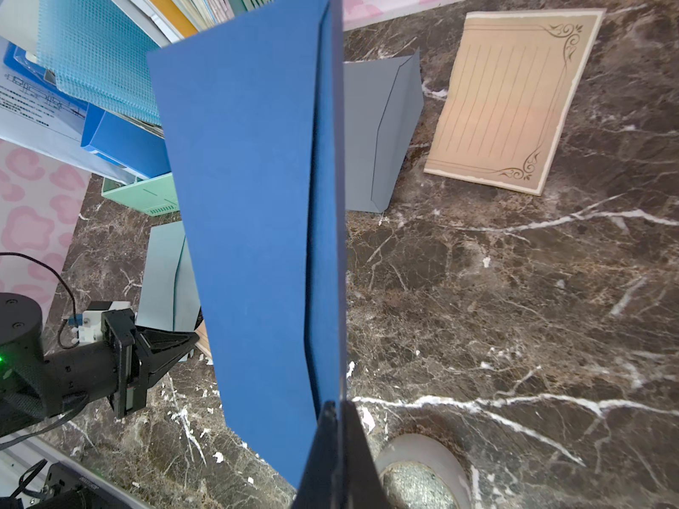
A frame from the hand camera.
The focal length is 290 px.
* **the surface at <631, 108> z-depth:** 30 cm
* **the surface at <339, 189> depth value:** 10 cm
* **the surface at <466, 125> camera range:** 35 cm
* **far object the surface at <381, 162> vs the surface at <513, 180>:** the surface at <381, 162>
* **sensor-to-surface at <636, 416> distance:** 25 cm
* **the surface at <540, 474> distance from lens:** 26 cm
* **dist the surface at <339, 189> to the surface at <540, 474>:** 32 cm
